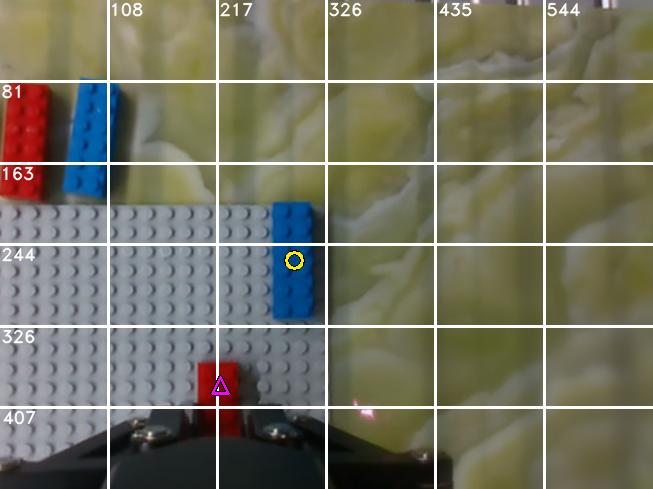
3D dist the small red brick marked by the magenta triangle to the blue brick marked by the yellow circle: 5.8 cm
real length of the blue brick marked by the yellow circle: 4.7 cm
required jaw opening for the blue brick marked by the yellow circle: 1.6 cm
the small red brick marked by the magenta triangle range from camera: 25.8 cm
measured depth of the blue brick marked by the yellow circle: 26.4 cm
